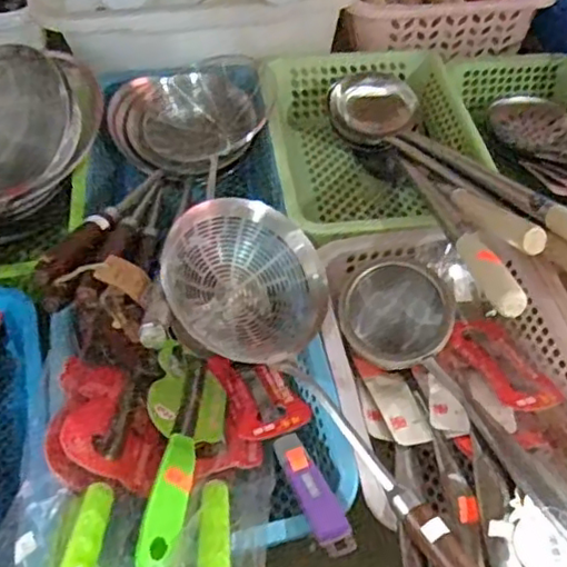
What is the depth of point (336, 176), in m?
0.819
